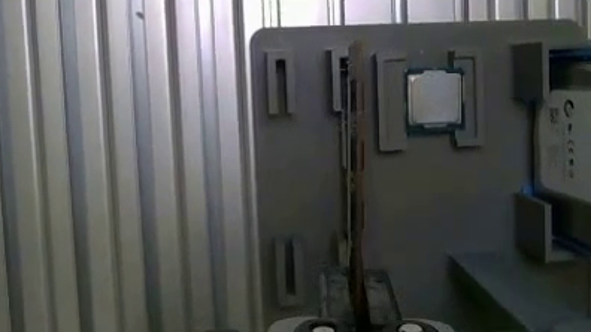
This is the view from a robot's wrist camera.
vertically in the picture, does the square silver processor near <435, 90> go down or up to reach the gray parts tray near <441, 187>?
A) up B) down

B

Given a maximum jaw aperture of 7 cm, is the square silver processor narrow enough to be grasped between the jaws?
A) No B) Yes

B

